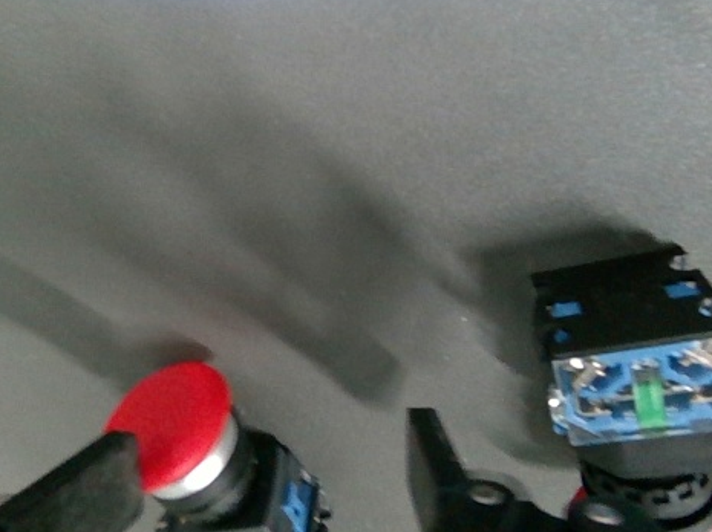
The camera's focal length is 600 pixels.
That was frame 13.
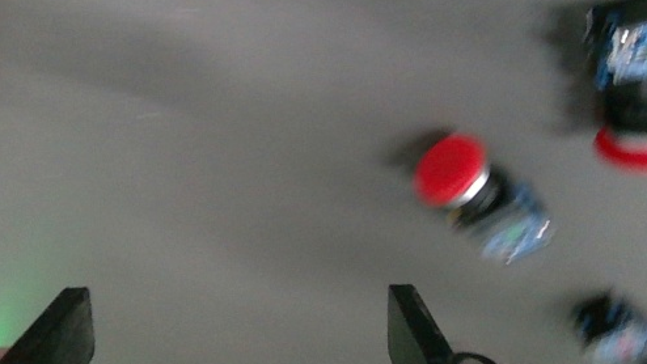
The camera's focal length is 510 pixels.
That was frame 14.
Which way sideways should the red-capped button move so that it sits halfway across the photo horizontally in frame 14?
Left.
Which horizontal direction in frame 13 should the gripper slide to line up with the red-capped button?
Left.
